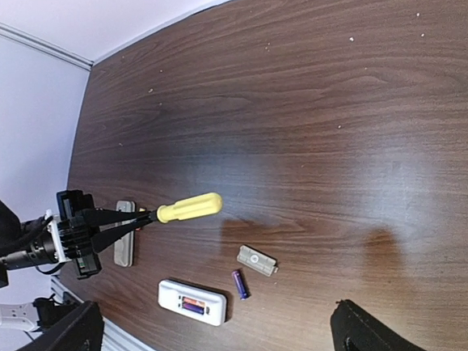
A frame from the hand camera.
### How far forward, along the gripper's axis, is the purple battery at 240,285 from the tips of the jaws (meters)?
0.208m

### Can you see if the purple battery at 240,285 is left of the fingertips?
no

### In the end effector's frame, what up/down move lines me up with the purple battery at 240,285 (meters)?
0.201m down

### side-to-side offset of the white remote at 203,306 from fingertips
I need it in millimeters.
17mm to the left

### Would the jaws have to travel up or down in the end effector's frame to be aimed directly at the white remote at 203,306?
down

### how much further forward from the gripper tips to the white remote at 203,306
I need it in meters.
0.207m

